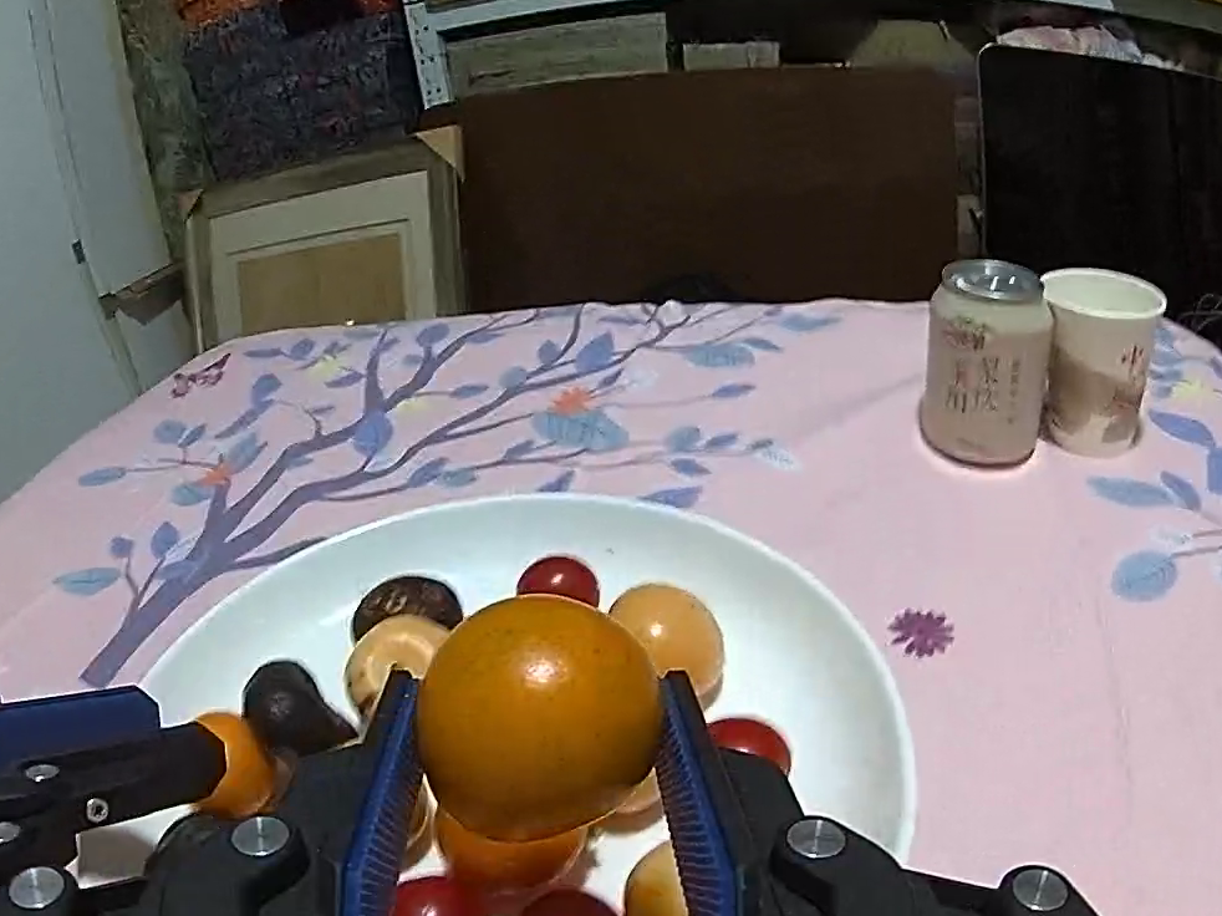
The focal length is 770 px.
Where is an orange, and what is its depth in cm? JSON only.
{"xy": [536, 728], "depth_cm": 10.2}
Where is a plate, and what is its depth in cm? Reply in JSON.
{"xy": [835, 634], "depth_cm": 23.1}
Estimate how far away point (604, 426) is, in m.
0.423
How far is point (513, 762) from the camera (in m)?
0.101
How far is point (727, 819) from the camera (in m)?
0.079
